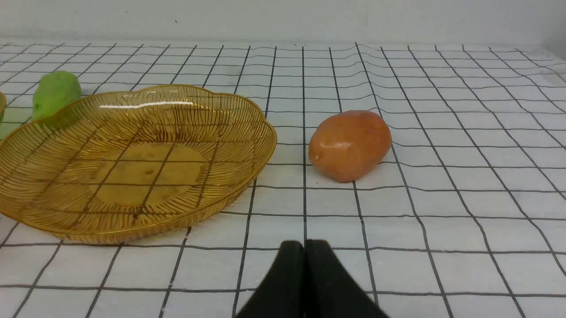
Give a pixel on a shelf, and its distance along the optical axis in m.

Not in view.

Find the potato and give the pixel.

(349, 145)

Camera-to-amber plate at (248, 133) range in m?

Approx. 0.426 m.

